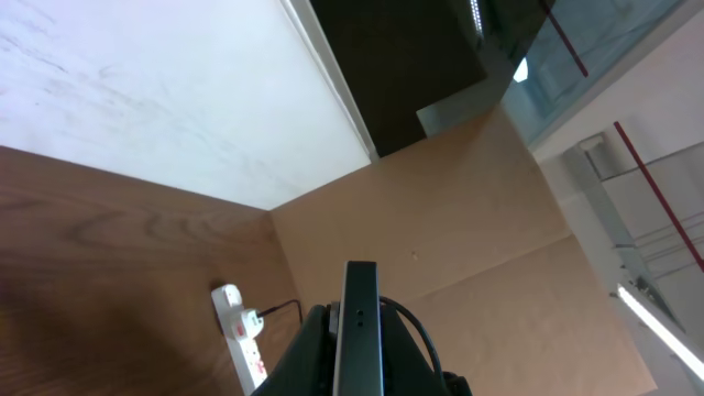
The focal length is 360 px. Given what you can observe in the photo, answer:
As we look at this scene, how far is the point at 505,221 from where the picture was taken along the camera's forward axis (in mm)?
961

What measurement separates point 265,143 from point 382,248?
49.6 centimetres

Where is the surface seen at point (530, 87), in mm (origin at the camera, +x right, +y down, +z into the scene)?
(1566, -989, 3162)

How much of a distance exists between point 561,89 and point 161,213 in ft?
10.476

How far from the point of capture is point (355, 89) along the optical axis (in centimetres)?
75.4

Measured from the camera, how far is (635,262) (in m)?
2.726

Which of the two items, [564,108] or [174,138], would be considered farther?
[564,108]

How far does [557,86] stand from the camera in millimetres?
2948

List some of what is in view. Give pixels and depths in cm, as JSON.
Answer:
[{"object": "socket", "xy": [244, 334], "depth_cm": 62.5}]

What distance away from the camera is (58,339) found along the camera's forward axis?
1.216 ft

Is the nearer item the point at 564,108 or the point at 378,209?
the point at 378,209

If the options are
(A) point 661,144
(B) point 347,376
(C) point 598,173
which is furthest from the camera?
(C) point 598,173

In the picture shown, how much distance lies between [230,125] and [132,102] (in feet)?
0.501

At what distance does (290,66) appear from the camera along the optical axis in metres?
0.479

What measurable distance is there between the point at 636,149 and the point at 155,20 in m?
3.173

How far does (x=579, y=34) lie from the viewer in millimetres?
2502

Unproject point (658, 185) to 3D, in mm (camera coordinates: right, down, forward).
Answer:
(2172, -94, 2530)

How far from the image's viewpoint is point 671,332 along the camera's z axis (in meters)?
2.346
